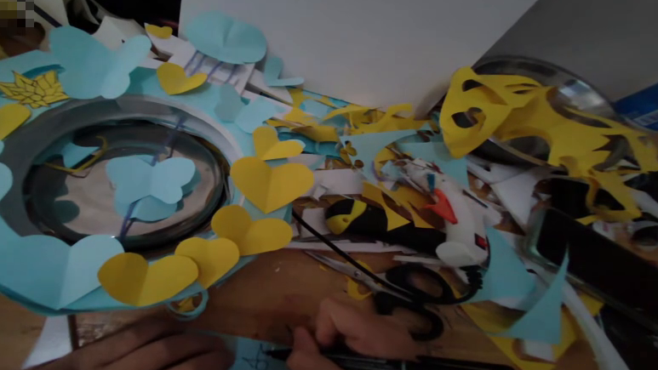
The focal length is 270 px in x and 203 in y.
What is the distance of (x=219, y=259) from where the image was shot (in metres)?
0.141

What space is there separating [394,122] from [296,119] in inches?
4.26

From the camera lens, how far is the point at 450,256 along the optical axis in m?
0.224

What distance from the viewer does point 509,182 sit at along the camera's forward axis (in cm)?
33.3

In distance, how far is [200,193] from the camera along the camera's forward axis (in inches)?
7.15

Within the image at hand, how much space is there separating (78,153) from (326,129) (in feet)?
0.660

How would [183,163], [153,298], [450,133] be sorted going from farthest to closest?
[450,133] > [183,163] > [153,298]

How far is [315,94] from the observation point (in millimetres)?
305

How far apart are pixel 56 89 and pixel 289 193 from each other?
16.3 cm

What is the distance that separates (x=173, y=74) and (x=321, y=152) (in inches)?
6.02

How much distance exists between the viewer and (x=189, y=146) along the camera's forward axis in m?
0.196

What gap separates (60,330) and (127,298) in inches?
2.64

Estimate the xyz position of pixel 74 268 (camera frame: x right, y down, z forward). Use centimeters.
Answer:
(-12.6, 5.6, 10.8)

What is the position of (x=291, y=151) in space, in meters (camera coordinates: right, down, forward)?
(-0.025, -0.030, 0.177)

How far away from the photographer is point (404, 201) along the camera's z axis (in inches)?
11.00

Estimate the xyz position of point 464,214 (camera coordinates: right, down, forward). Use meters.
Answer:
(0.106, 0.032, 0.257)

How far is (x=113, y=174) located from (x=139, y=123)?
7.2cm

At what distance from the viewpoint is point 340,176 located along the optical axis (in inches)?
10.25

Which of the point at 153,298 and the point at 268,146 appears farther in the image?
the point at 268,146

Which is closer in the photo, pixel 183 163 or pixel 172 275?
pixel 172 275

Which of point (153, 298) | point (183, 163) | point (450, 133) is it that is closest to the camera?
point (153, 298)

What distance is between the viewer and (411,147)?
0.994 ft
